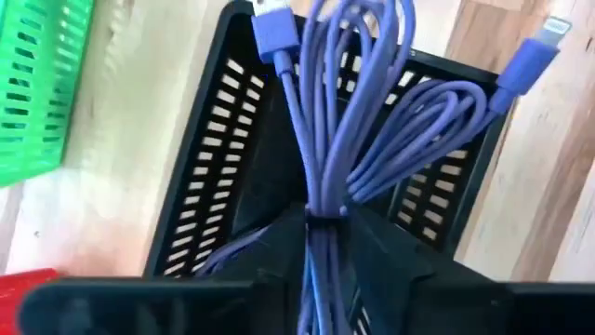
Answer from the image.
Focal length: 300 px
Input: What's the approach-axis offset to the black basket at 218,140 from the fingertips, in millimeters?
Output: 39 millimeters.
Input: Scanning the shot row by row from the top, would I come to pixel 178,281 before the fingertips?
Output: No.
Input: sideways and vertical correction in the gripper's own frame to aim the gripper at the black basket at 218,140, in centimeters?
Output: Move 4.8 centimeters to the left and 2.1 centimeters up.
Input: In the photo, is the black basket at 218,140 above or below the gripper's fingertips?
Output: In the photo, the black basket at 218,140 is above the gripper's fingertips.
